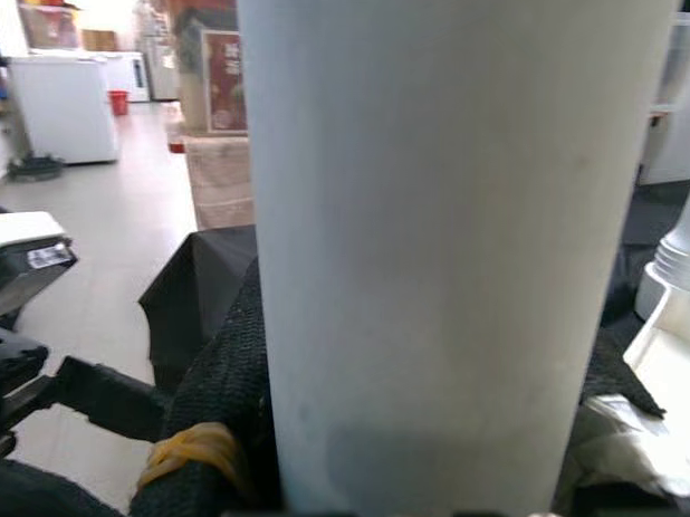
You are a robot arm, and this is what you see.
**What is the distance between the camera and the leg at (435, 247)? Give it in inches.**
approx. 2.5 in

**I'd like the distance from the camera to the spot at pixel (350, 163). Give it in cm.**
approx. 6.2 cm

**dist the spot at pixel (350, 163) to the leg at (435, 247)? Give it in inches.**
approx. 0.7 in

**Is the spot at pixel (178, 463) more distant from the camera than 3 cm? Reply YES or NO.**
YES

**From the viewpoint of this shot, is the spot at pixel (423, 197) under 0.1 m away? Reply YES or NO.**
YES

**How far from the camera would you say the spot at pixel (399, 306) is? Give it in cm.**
approx. 6.6 cm

